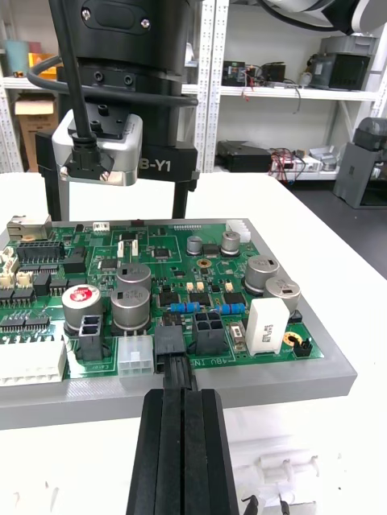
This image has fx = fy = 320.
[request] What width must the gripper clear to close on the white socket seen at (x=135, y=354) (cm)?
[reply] roughly 1.4 cm
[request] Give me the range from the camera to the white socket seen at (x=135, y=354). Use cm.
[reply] Approximately 12.8 cm.
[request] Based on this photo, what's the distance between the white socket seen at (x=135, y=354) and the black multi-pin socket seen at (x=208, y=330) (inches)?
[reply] About 1.2 in.
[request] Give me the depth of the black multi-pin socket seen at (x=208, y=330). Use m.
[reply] The black multi-pin socket seen at (x=208, y=330) sits about 0.134 m away.
